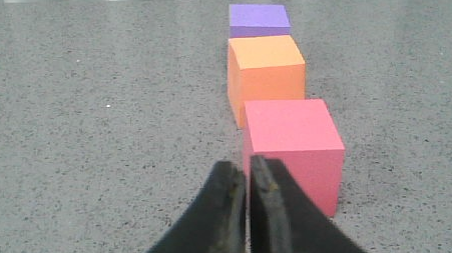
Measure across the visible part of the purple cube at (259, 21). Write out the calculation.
Physical size ≈ 5.9 cm
Opposite edges: (230, 21), (288, 21)
Size in the image = 288 - 230 = 58 px
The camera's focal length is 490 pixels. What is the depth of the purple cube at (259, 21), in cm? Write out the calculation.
Depth = focal length × physical size / size in the image = 490 × 5.9 / 58 = 49.8 cm
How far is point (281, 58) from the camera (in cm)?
42.2
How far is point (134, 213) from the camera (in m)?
0.344
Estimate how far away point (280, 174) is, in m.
0.108
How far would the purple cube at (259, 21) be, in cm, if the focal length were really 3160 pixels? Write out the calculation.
Depth = focal length × physical size / size in the image = 3160 × 5.9 / 58 = 321.4 cm
